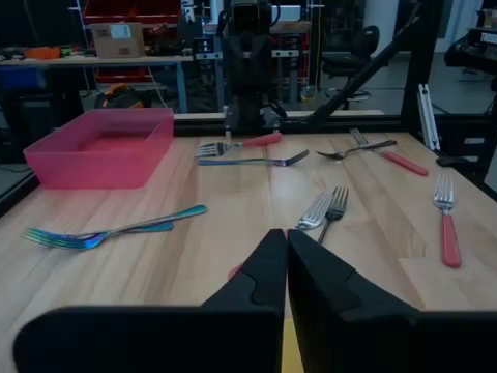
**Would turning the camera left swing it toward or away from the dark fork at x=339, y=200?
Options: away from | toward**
away from

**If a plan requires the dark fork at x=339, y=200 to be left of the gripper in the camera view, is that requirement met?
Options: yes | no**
no

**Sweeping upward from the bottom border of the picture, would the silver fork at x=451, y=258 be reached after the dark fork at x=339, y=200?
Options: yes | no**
no

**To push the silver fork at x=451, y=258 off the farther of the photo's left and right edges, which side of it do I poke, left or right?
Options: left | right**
right

